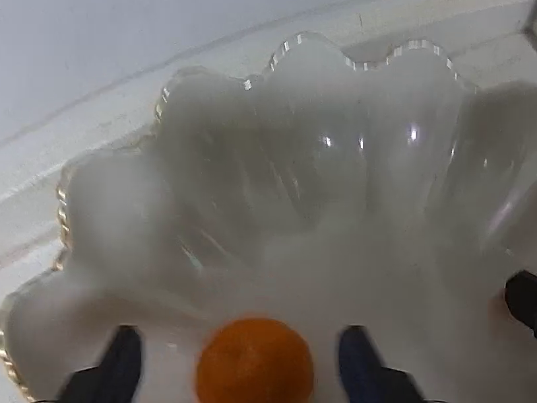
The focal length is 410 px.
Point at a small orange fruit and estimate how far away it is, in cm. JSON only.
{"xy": [256, 366], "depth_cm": 13.9}
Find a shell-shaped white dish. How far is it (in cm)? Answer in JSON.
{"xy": [318, 193], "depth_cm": 20.0}
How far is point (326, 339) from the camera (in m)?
0.174
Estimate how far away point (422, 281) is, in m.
0.183
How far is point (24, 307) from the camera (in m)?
0.124
